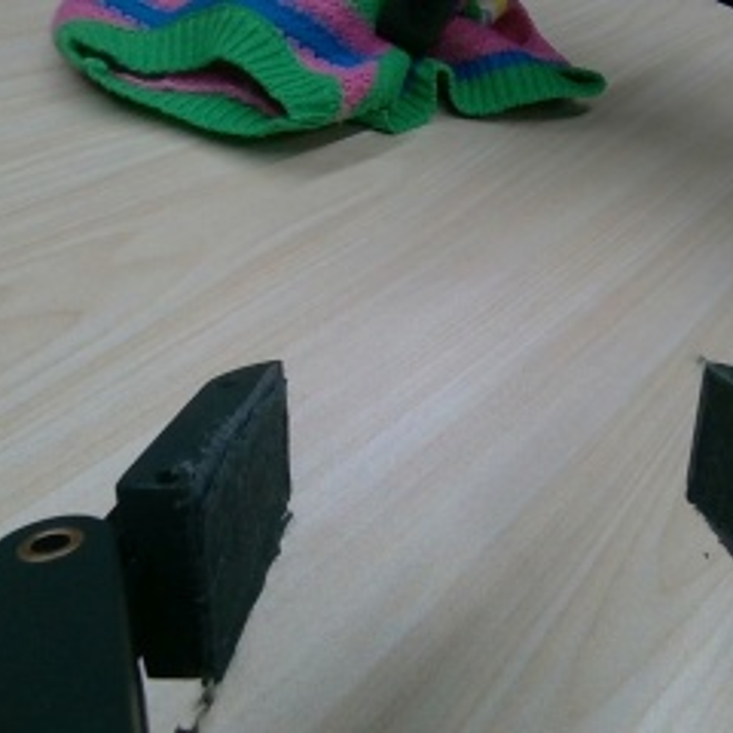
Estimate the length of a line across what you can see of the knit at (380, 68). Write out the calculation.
Real span ≈ 21.4 cm
Edge pixels: (77, 68), (581, 68)
Span in pixels = 581 - 77 = 504 px
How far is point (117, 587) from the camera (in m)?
0.061
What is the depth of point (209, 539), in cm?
7.2
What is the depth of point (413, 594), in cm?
15.4
